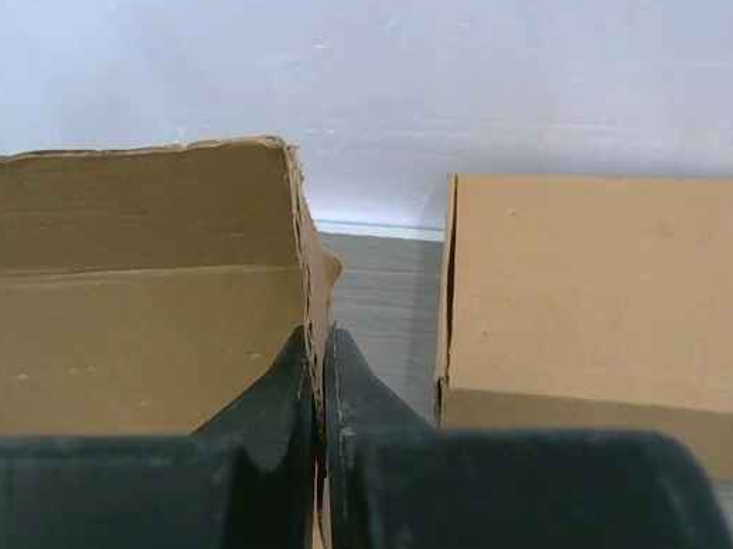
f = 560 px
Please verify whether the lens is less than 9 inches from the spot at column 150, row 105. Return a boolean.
False

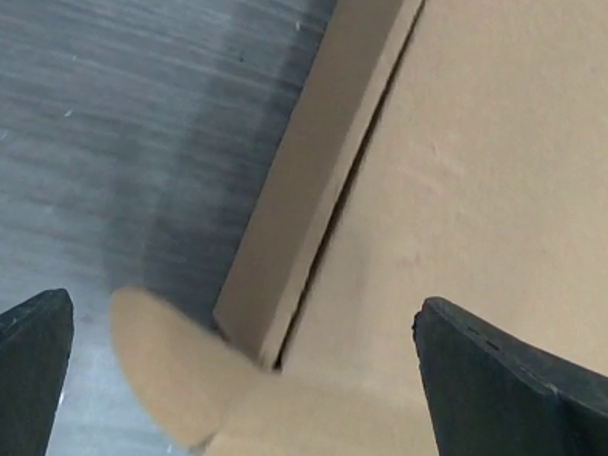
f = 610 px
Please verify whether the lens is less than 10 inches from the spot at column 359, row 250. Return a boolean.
True

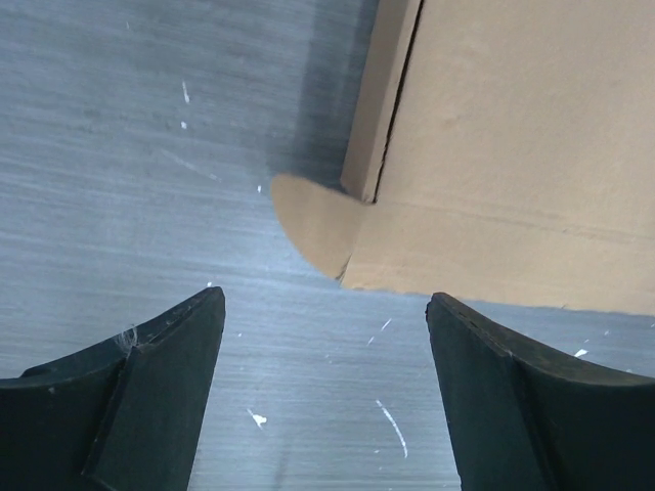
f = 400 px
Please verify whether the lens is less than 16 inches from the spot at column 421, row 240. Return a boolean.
True

